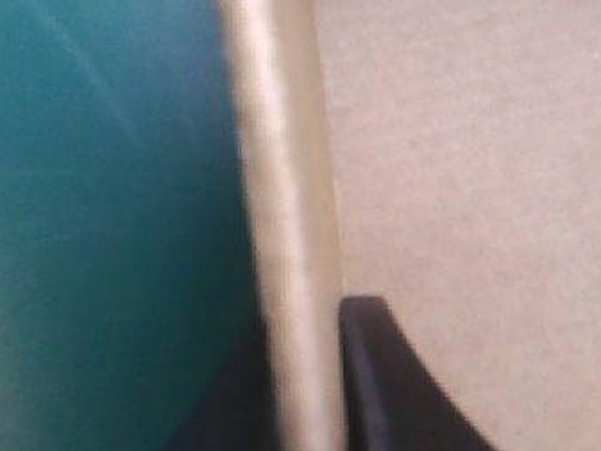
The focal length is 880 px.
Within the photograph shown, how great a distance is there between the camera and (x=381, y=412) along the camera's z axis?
88 mm

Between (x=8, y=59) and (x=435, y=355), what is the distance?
0.326 feet

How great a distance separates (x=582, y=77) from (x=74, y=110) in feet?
0.321

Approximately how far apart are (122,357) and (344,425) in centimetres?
9.1

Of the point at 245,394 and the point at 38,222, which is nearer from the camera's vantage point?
the point at 245,394

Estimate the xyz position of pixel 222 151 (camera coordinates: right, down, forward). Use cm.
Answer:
(-1.5, -1.5, 17.4)

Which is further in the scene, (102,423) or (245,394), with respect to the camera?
(102,423)

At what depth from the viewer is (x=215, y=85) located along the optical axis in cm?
17.3

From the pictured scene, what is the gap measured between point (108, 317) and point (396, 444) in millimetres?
104

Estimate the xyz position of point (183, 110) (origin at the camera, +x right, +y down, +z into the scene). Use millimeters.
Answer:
(-23, -23, 173)

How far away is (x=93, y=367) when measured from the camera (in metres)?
0.177

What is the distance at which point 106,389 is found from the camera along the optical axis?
0.177 metres

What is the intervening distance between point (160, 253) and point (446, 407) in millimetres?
96

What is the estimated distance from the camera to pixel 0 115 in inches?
6.79

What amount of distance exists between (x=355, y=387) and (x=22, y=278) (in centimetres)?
10.1

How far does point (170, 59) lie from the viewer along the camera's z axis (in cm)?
17.2

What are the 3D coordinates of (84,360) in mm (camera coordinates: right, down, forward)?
(-42, 26, 177)

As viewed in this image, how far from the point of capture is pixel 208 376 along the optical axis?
0.178 m

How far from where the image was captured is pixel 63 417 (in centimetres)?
17.7

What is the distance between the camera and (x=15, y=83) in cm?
17.2
